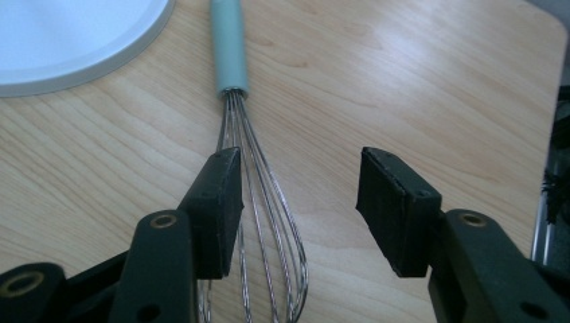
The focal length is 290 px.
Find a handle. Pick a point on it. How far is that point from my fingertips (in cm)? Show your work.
Where the fingertips would meet: pixel (307, 178), depth: about 11.2 cm
Handle: pixel (226, 15), depth: about 21.2 cm
Ahead = object depth - fingertip depth = 21.2 - 11.2 = 10.0 cm
Right of the fingertips: about -5.1 cm
Down from the fingertips: about -11.2 cm
Straight-line distance = sqrt(ahead^2 + right^2 + down^2) = sqrt(10.0^2 + (-5.1)^2 + (-11.2)^2) = 15.9 cm
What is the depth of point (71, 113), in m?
0.188
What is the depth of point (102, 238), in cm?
16.4
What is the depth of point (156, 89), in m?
0.205
